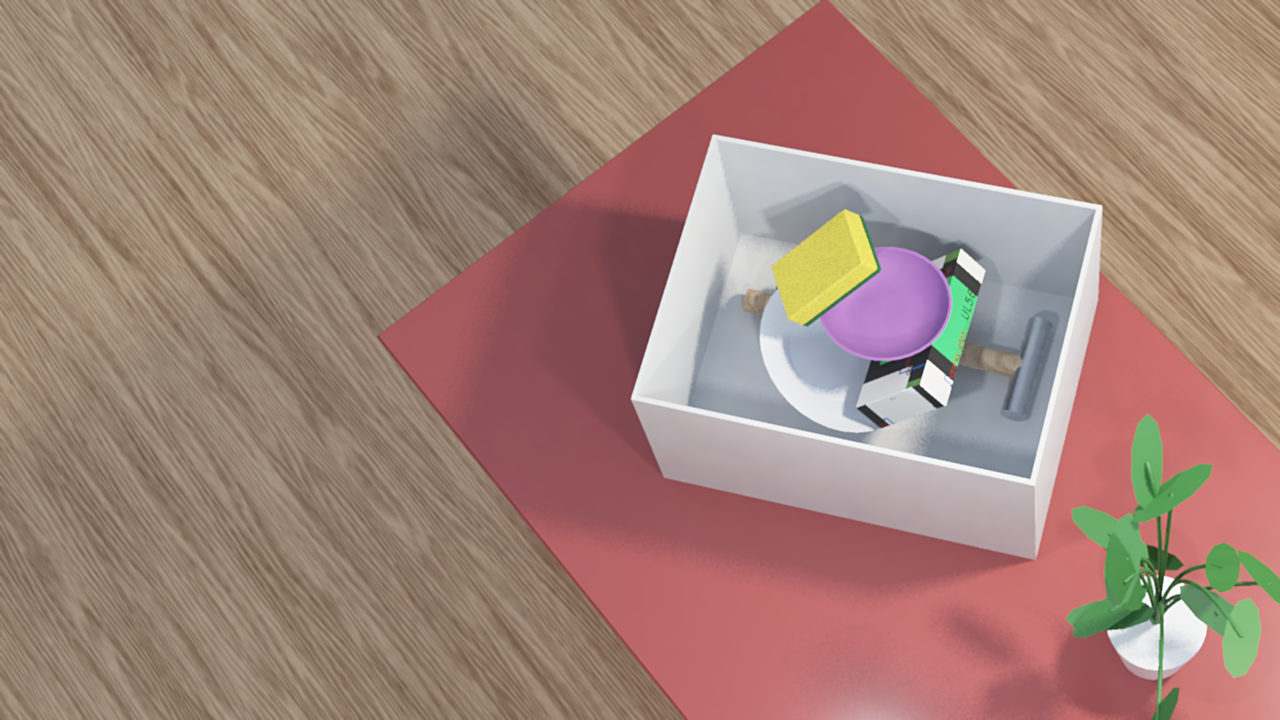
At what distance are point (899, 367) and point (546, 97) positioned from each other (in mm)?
1318

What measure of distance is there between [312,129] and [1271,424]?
1.490 meters

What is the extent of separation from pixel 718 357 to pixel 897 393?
255mm

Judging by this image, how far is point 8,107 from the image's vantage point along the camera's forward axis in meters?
3.742

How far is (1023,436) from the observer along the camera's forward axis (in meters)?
2.475

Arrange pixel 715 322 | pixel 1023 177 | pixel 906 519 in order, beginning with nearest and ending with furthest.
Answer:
1. pixel 906 519
2. pixel 715 322
3. pixel 1023 177

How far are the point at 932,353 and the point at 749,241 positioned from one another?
0.315 metres

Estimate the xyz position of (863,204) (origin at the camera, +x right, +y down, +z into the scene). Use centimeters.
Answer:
(23.3, -16.2, 246.6)

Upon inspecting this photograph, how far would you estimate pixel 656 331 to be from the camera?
2.349m

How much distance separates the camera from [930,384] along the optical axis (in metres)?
2.368

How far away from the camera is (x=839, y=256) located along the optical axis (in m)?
2.366

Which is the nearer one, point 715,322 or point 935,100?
point 715,322

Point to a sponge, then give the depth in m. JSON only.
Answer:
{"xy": [826, 268], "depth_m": 2.375}

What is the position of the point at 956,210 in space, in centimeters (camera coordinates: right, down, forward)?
(32.3, -15.2, 241.7)

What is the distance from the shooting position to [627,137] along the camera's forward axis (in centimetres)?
354.5

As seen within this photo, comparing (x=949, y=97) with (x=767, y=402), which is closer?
(x=767, y=402)

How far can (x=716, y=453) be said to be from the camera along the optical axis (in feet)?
7.879

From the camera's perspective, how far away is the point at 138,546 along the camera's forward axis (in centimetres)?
340.4
